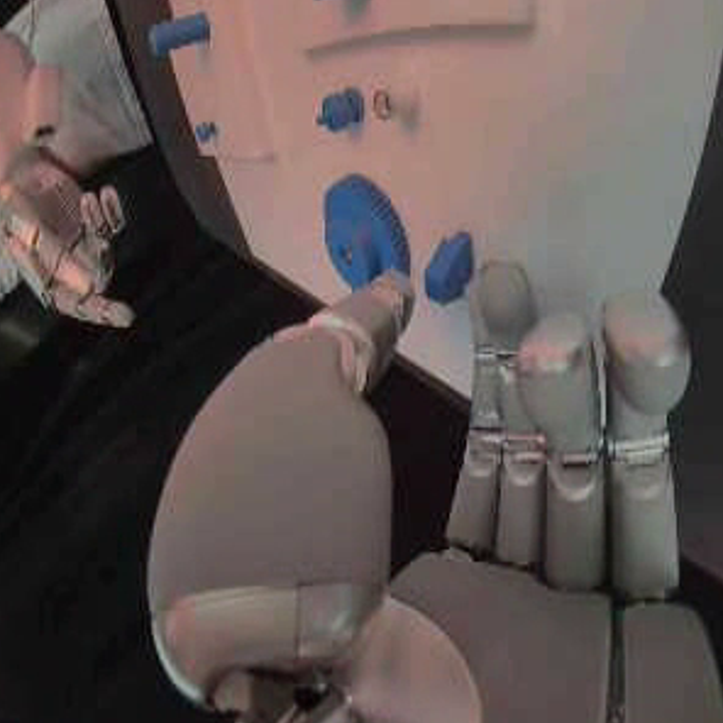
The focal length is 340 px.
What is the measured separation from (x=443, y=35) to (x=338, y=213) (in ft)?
0.304

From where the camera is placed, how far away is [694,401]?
8.4 cm

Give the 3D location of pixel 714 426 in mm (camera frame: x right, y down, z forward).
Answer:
(137, 21, 80)

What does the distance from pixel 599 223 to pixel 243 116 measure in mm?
220

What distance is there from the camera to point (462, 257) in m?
0.132

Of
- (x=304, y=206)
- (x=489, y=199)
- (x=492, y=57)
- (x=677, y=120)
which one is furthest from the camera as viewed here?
(x=304, y=206)

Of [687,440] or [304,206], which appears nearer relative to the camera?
[687,440]

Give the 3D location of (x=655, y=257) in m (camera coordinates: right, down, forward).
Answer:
(0.090, -0.027, 0.075)

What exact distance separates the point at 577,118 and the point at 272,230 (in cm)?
26.7

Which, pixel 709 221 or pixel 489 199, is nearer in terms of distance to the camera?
pixel 709 221

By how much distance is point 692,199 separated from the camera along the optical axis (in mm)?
57

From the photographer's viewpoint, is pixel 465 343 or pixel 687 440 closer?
pixel 687 440

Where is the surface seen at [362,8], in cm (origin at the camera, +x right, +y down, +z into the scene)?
(-0.5, -10.2, 9.6)

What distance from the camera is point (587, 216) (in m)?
0.088

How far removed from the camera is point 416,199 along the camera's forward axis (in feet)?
0.476

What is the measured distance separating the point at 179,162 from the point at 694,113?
57.0 centimetres

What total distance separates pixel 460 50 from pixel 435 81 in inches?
0.59

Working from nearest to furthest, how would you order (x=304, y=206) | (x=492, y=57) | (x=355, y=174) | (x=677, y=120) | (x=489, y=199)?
1. (x=677, y=120)
2. (x=492, y=57)
3. (x=489, y=199)
4. (x=355, y=174)
5. (x=304, y=206)

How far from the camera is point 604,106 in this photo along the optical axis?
0.215 ft

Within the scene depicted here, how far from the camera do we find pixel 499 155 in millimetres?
102

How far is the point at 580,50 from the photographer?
62 mm

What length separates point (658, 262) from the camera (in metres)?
0.075

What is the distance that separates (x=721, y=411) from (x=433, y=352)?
165 mm
